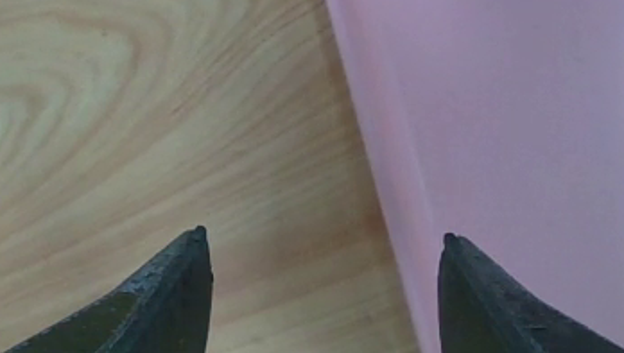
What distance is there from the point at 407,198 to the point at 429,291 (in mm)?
24

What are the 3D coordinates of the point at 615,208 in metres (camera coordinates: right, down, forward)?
(0.072, 0.008, 0.182)

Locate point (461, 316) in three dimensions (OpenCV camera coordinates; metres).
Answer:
(0.024, 0.022, 0.122)

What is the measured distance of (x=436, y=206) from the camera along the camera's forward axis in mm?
191

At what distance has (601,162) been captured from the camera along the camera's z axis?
0.595ft

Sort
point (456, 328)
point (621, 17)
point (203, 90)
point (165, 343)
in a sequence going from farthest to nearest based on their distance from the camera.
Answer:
point (203, 90) → point (621, 17) → point (456, 328) → point (165, 343)

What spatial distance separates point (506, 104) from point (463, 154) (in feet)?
0.05

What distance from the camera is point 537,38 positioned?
0.18 meters

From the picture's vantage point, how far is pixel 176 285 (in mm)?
114

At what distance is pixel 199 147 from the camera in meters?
0.20

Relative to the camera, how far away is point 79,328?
0.321 ft

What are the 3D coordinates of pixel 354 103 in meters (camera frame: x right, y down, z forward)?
(0.011, -0.018, 0.191)

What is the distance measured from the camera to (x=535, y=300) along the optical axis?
0.363ft

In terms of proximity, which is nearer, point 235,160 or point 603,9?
point 603,9

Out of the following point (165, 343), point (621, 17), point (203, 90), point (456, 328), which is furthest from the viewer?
point (203, 90)

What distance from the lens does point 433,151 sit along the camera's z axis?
7.44 inches

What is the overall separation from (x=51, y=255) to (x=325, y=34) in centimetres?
9.6

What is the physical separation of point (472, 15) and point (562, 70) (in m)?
0.03

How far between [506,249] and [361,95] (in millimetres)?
52

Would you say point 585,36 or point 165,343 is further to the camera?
point 585,36

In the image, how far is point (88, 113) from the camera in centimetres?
20.7

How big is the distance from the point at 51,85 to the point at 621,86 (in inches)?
5.69

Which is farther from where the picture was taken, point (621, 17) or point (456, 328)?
point (621, 17)
